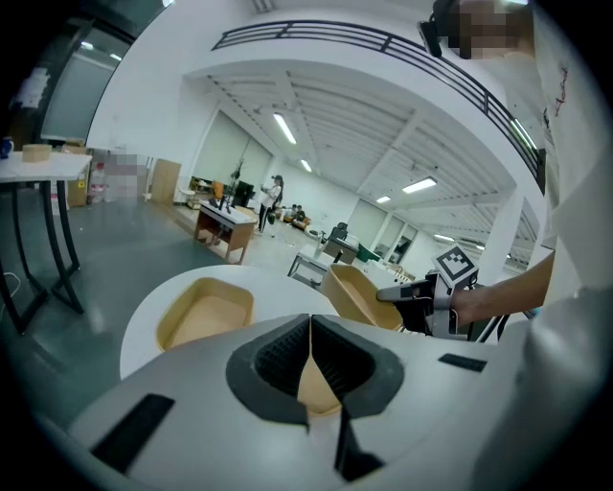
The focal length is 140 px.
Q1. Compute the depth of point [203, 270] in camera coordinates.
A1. 30.7cm

